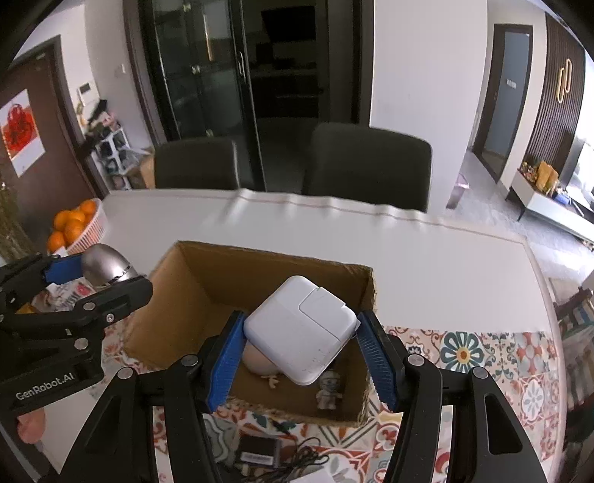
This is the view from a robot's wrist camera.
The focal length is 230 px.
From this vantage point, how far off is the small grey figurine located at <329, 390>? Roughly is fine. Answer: Seen from the camera, the small grey figurine located at <329, 390> lies at a depth of 243 mm.
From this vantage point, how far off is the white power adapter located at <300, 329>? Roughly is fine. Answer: Seen from the camera, the white power adapter located at <300, 329> lies at a depth of 101 mm.
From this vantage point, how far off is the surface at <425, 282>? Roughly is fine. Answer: Seen from the camera, the surface at <425, 282> lies at a depth of 372 mm.
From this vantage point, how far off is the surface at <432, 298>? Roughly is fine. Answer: Seen from the camera, the surface at <432, 298> lies at a depth of 348 mm.
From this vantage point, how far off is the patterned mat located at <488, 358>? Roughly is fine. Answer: Seen from the camera, the patterned mat located at <488, 358> lies at a depth of 253 mm.
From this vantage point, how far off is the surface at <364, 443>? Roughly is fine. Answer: Seen from the camera, the surface at <364, 443> lies at a depth of 208 mm.
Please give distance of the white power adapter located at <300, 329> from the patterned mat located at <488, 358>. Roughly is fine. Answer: The direct distance between the white power adapter located at <300, 329> and the patterned mat located at <488, 358> works out to 383 mm.
